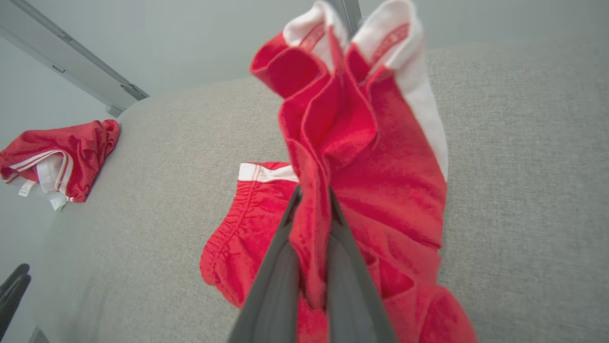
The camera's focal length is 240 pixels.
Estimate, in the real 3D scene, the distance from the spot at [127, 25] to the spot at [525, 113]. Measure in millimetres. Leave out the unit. 1017
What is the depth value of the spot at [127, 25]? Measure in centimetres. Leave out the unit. 72.6
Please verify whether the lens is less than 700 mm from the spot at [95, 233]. yes
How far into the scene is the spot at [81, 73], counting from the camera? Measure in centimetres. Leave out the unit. 88.3
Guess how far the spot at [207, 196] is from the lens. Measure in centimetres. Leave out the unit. 28.6
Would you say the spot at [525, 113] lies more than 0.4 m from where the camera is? no
